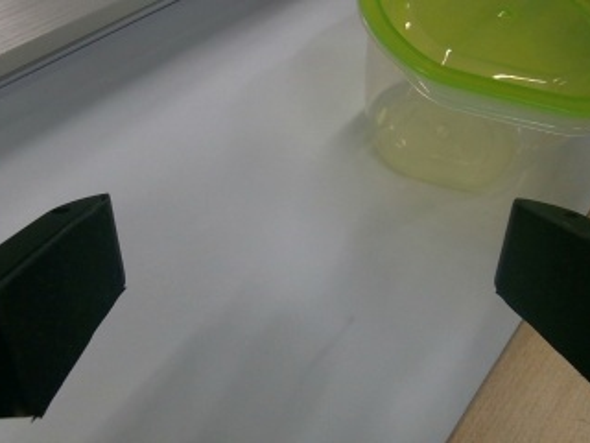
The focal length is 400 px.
[request] depth of point column 458, row 401
Report lengths in metres. Format: JSON
[reply] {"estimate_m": 0.130}
[request] which of point column 235, row 19 and point column 70, row 329 does the camera see from farther away
Format: JSON
[reply] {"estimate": "point column 235, row 19"}
[request] In terms of distance to the camera, which is greater: point column 284, row 368 or point column 235, row 82? Format: JSON
[reply] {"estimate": "point column 235, row 82"}
